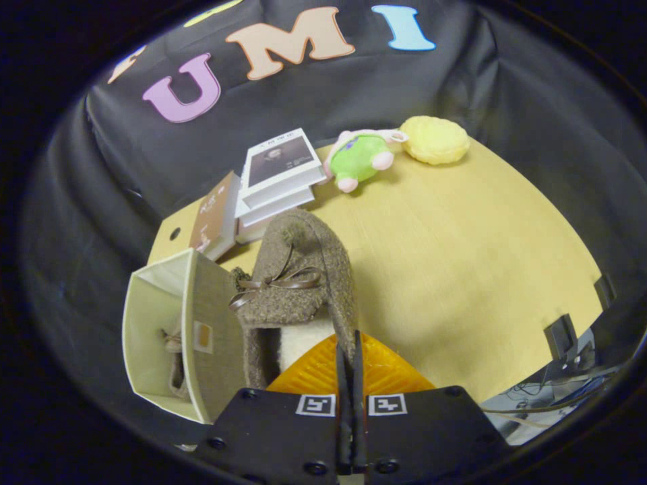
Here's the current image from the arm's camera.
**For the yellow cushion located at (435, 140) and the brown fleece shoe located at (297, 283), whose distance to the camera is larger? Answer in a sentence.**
The yellow cushion is the farther one.

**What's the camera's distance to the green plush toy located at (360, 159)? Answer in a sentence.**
It's roughly 41.0 centimeters from the lens.

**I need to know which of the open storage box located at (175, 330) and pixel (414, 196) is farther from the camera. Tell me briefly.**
Pixel (414, 196), I'd say.

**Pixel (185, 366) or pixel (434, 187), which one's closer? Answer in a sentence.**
That's pixel (185, 366).

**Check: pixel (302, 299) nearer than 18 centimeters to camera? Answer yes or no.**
Yes

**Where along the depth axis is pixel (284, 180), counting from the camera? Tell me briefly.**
Maybe 39.7 centimeters.

